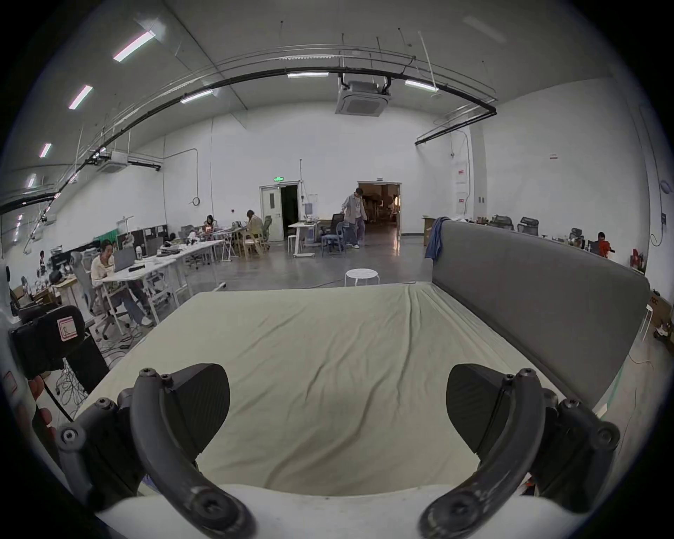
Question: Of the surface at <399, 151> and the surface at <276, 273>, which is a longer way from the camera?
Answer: The surface at <399, 151>.

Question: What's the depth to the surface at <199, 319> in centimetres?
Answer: ~104 centimeters.

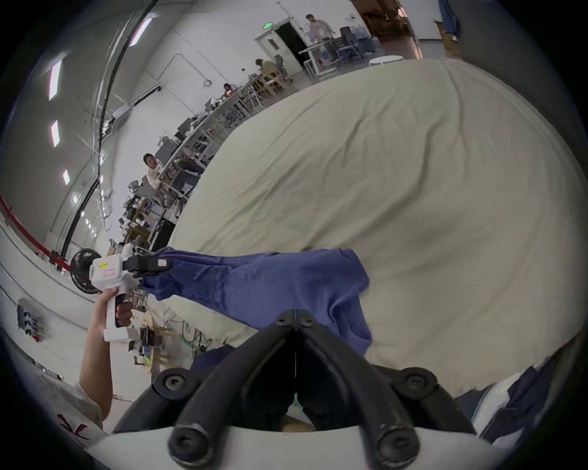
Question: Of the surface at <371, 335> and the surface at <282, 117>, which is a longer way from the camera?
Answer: The surface at <282, 117>.

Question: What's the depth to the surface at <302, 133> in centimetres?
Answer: ~58 centimeters.

